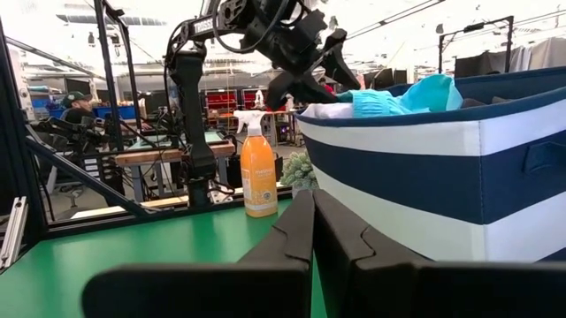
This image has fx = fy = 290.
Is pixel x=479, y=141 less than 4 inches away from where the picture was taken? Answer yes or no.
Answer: no
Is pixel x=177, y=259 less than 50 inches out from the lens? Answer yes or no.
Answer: yes
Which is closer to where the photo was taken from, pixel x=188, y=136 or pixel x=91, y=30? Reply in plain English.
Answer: pixel x=188, y=136
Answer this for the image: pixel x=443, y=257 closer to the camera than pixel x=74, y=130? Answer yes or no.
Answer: yes
